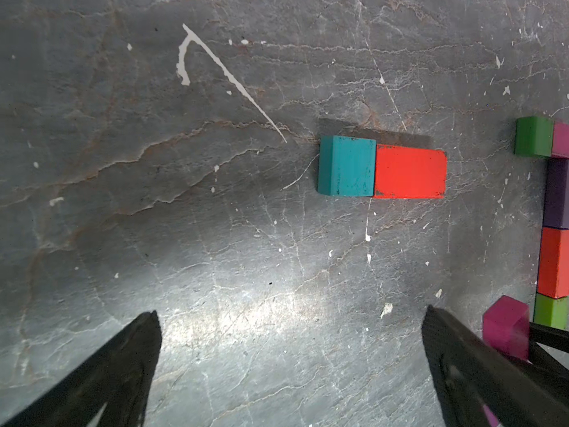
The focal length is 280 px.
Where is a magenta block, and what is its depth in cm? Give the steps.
Position in the image: (505, 332)
Opposite edges: (482, 326), (529, 329)
Size in pixels = sqrt((529 - 482)**2 + (329 - 326)**2) = 47 px
Actual size ~ 2.8 cm
Depth = focal length * actual size / size in pixels = 280 * 2.8 / 47 = 16.7 cm
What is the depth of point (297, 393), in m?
0.159
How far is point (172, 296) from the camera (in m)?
0.128
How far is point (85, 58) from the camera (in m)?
0.110
